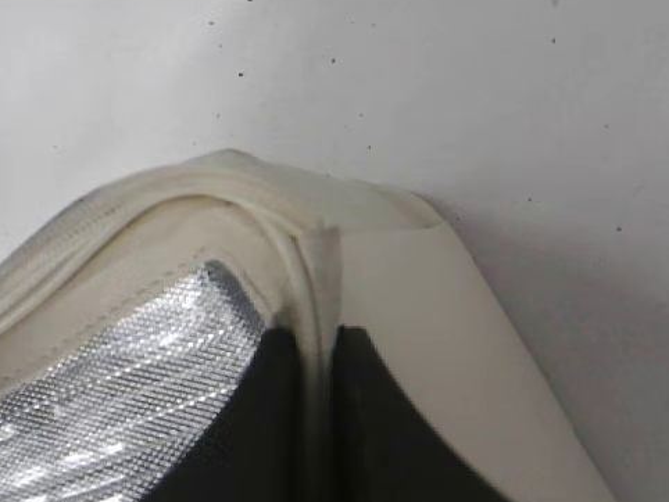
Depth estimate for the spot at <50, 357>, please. 13.5 centimetres
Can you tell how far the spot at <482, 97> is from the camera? 22.5 centimetres
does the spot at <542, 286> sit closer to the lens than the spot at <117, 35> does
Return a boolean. true
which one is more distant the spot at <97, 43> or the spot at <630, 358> the spot at <97, 43>
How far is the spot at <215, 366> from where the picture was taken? 12.4 centimetres
